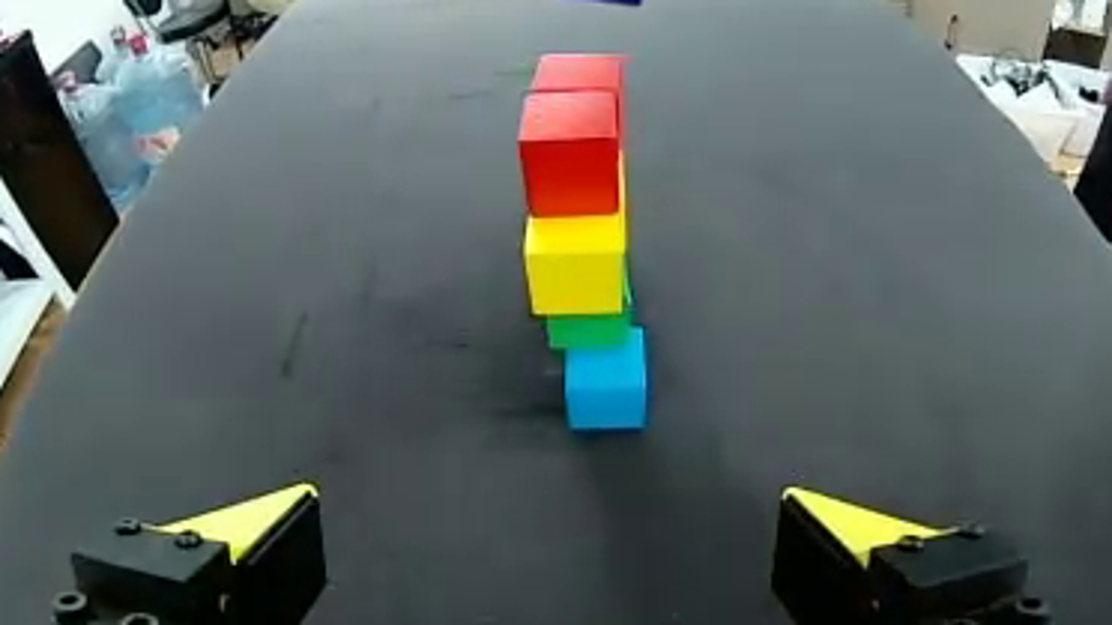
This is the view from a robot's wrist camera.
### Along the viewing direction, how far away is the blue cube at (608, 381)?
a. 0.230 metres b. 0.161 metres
a.

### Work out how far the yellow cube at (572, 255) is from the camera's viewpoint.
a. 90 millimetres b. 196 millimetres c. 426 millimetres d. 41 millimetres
b.

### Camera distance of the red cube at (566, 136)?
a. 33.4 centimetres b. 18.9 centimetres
b.

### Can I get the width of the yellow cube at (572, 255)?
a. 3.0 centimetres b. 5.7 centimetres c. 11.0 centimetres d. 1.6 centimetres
a.

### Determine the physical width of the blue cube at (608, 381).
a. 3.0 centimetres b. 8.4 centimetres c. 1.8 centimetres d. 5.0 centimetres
a.

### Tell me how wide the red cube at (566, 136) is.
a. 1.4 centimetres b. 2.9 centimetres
b.

